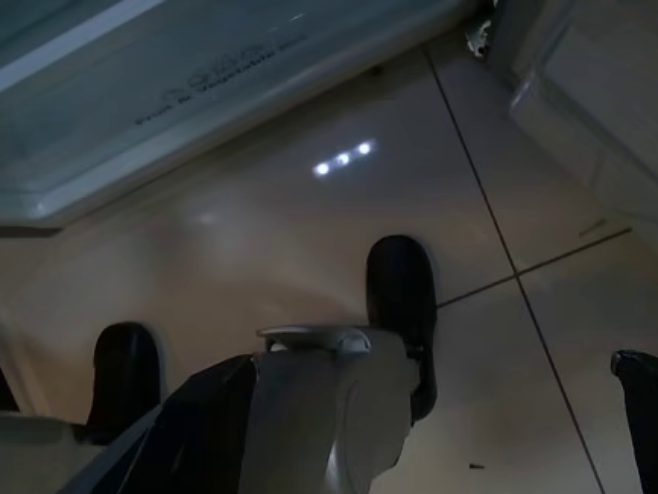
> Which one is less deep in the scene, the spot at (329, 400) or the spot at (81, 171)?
spot at (329, 400)
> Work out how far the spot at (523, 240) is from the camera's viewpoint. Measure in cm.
61.6
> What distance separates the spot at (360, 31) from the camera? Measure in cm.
54.9
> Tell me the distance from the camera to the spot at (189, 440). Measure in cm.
8.3
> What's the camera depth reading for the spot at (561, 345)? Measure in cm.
61.4
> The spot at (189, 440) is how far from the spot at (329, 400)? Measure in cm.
20.0
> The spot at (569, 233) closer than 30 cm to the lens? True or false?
False.
